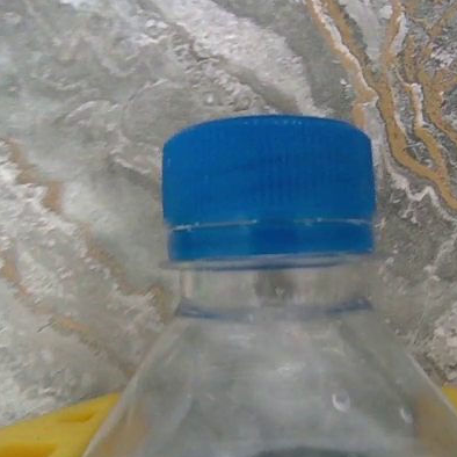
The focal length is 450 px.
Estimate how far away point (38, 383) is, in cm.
10.0
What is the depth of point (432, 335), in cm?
9.8
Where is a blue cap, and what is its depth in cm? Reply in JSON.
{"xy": [269, 188], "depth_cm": 7.4}
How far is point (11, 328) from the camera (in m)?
0.100
